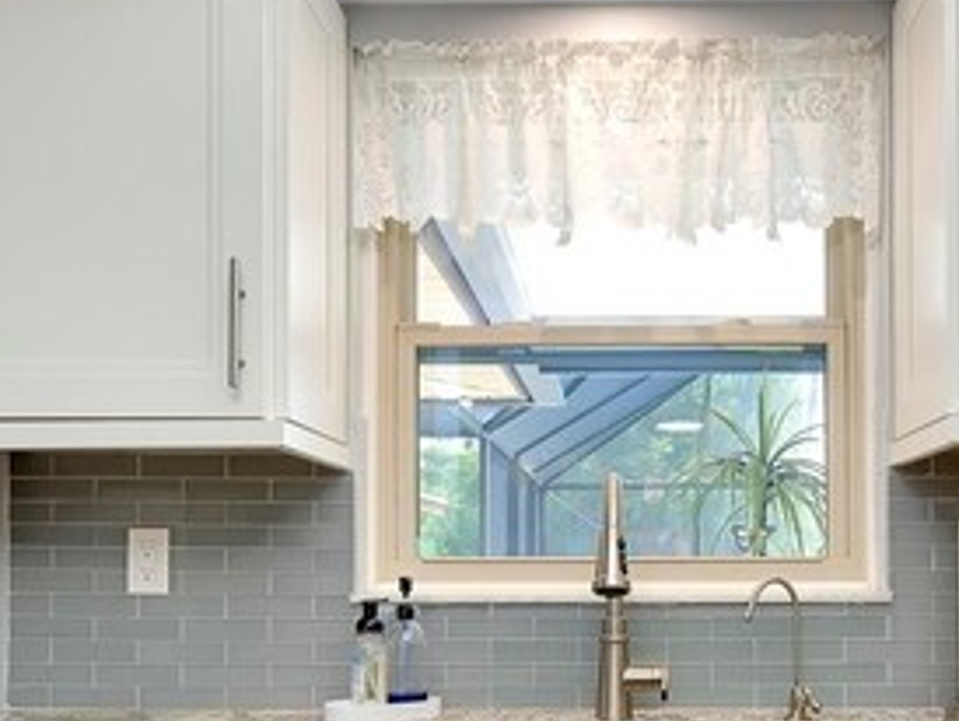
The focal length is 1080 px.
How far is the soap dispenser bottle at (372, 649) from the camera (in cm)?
191.1
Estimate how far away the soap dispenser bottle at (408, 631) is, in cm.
202.5
